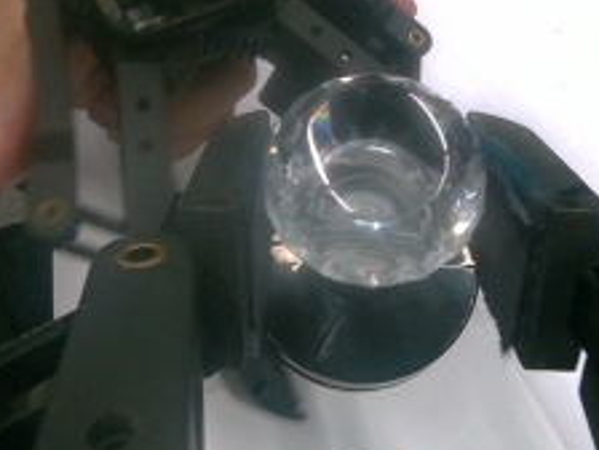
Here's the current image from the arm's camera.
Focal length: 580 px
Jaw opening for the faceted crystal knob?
Approx. 33 mm
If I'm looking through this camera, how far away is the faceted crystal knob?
Approx. 92 mm
